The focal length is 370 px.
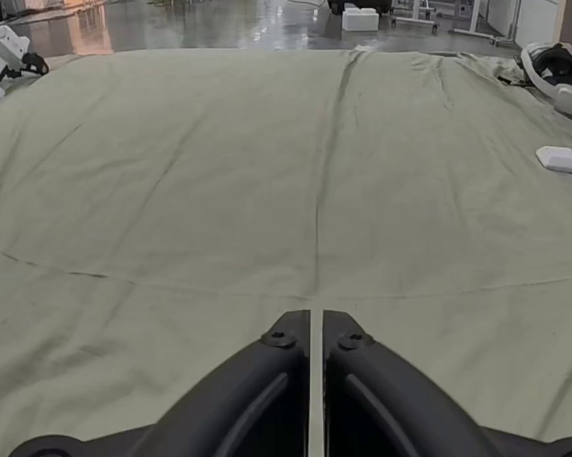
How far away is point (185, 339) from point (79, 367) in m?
0.092

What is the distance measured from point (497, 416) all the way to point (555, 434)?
2.02 inches

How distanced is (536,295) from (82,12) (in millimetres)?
6601

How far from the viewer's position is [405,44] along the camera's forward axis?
2713mm

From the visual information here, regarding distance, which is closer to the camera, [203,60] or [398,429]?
[398,429]

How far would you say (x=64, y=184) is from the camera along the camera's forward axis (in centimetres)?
44.7

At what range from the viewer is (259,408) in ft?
0.246

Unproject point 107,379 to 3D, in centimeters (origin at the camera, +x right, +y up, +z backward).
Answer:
(-13.7, -12.0, -25.9)

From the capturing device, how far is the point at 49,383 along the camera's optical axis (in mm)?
250

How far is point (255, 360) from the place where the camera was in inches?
3.42

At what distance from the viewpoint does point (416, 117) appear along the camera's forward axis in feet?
1.874

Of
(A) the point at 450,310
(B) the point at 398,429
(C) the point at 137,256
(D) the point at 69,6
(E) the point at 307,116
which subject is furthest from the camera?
(D) the point at 69,6

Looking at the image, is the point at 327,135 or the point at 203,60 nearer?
the point at 327,135

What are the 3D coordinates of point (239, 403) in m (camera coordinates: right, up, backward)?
(-0.010, -0.037, -0.073)

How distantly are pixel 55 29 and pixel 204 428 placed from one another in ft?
19.127

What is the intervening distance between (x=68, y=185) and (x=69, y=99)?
351mm

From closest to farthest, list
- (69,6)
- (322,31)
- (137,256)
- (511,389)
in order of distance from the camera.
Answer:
1. (511,389)
2. (137,256)
3. (322,31)
4. (69,6)

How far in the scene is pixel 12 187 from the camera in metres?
0.441

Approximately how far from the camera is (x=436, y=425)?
2.43 inches

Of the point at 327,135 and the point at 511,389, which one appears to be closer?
the point at 511,389

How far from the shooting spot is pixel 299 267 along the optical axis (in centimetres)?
34.7

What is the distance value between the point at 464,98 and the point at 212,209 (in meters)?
0.527

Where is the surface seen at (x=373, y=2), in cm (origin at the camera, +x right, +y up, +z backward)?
(87.7, 227.6, -325.3)
